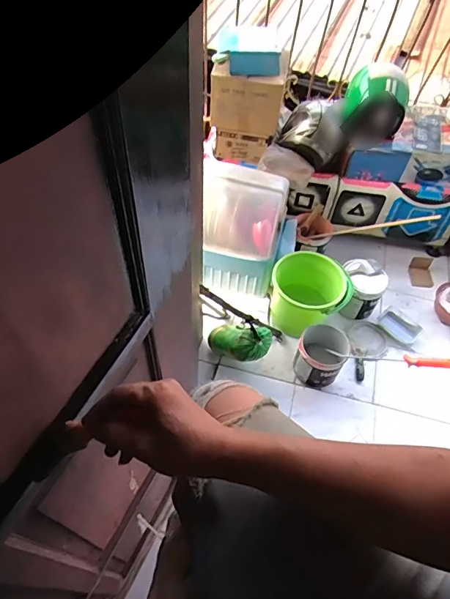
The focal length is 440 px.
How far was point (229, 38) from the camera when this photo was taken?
5.627 feet

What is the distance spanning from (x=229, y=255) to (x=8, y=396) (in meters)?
1.408

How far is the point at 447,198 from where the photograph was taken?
6.107 feet

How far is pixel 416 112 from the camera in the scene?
1951 millimetres

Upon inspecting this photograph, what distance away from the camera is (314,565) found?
331 millimetres

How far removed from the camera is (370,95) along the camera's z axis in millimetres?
1726

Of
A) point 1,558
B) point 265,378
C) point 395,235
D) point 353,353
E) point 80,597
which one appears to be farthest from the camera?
point 395,235

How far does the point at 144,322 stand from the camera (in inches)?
21.32

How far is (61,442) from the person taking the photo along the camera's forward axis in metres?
0.462

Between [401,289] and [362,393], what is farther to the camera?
[401,289]

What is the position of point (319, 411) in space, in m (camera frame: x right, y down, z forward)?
(0.332, 0.397, 1.542)

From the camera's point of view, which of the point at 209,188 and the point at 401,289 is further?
the point at 401,289

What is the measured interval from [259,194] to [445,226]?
88.6 centimetres

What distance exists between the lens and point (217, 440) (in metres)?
0.354

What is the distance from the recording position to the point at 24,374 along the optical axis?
35.1 centimetres

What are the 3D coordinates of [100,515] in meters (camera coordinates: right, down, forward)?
(-0.207, 0.357, 0.724)

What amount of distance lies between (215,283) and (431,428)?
38.01 inches

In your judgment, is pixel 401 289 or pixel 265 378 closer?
pixel 265 378

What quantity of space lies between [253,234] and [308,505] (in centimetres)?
139.8

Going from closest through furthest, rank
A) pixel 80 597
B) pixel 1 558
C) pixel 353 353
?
pixel 1 558
pixel 80 597
pixel 353 353

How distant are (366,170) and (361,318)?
0.612 m

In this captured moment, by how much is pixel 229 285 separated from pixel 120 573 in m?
1.083

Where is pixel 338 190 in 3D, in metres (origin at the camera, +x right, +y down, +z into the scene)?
(0.490, -0.468, 1.881)
